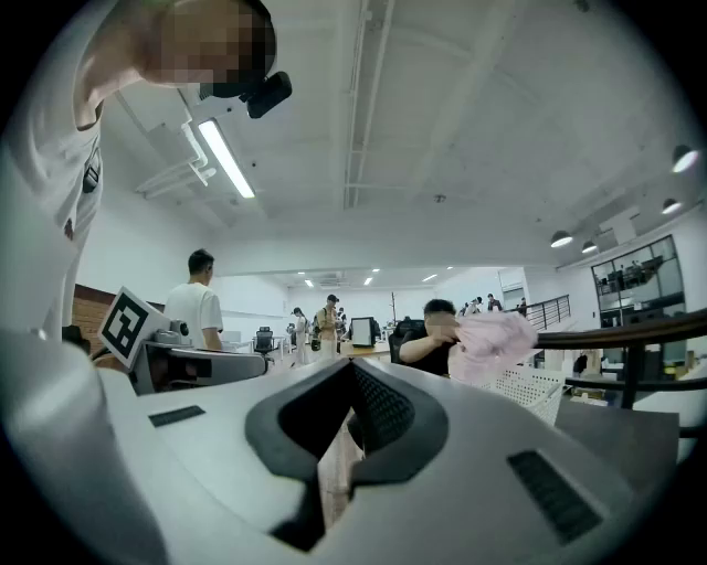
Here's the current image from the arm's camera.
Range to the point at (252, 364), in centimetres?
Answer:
about 15.9 centimetres
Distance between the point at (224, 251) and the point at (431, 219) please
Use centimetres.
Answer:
about 433.9 centimetres
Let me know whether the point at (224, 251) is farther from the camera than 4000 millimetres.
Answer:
no
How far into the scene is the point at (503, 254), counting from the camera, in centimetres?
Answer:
about 312.8 centimetres
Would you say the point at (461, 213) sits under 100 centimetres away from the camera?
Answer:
no
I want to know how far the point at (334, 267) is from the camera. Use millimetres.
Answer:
about 3004 millimetres
